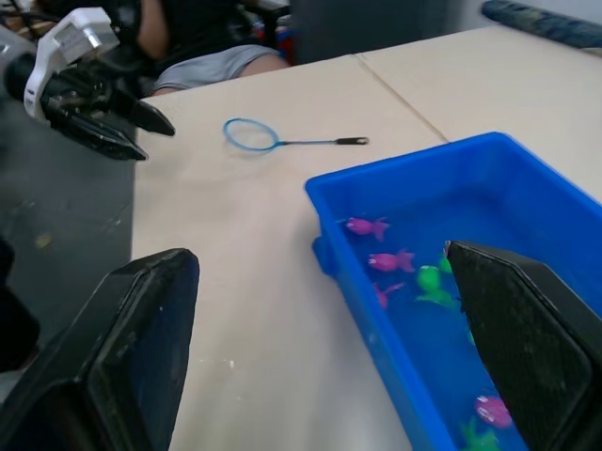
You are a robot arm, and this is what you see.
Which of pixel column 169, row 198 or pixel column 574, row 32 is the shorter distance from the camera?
Pixel column 169, row 198
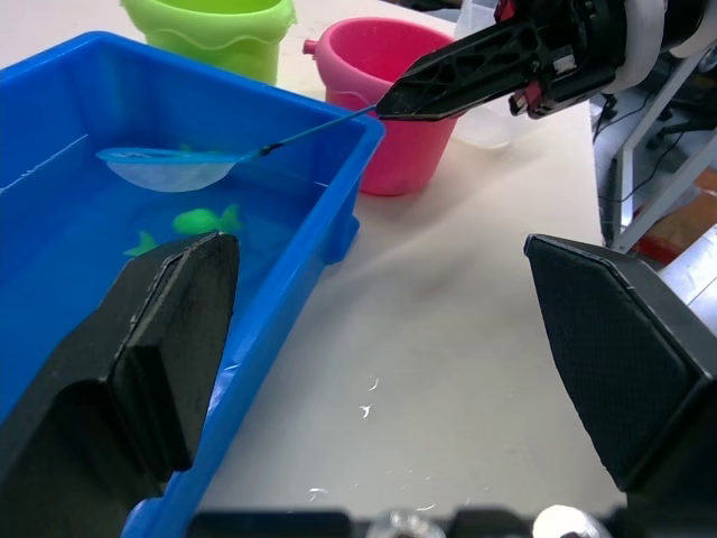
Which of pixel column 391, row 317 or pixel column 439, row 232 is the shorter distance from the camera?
Pixel column 391, row 317
